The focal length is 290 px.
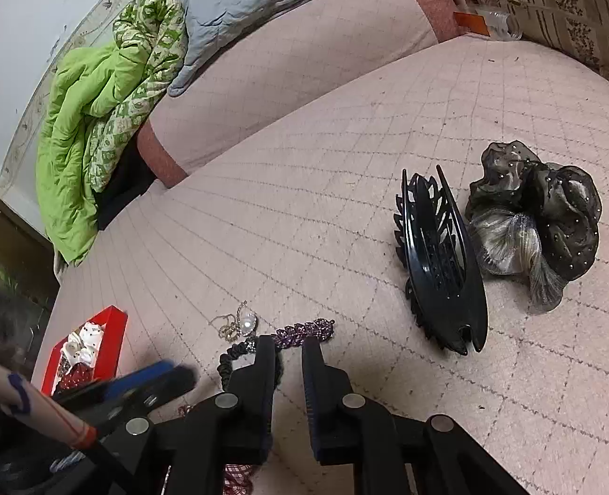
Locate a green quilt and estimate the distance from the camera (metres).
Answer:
[86, 132], 0.606 metres

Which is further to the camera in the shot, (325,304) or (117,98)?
(117,98)

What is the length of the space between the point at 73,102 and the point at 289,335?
0.80 metres

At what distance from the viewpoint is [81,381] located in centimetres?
27.1

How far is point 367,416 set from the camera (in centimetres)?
6.9

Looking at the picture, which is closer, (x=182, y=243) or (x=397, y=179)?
(x=397, y=179)

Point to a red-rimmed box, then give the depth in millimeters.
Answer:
(113, 340), 308 millimeters

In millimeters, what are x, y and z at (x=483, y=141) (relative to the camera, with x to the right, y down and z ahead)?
(170, -103, 224)

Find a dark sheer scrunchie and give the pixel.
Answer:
(534, 222)

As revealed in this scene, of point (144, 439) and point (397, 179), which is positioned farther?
point (397, 179)

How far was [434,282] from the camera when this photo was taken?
147 mm

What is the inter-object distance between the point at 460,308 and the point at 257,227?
0.765 feet

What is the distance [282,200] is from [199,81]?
1.303 feet

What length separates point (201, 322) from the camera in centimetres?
26.6

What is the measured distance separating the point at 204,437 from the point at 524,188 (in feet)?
0.63

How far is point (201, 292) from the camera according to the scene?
11.70 inches

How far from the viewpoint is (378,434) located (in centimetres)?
6.2

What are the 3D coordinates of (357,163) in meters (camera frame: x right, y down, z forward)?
(0.057, -0.090, 0.298)

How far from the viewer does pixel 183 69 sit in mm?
483

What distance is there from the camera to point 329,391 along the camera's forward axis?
8.3 cm
